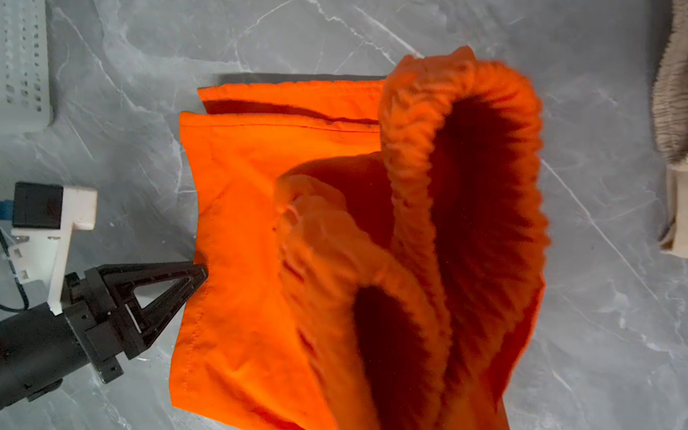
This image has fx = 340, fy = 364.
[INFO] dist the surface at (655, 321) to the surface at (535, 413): 118 mm.
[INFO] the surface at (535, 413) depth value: 267 mm.
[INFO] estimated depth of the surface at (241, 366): 333 mm.
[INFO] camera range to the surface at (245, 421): 325 mm.
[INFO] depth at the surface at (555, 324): 262 mm.
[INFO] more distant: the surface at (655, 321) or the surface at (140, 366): The surface at (140, 366).
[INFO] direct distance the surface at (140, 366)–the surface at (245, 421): 155 mm.
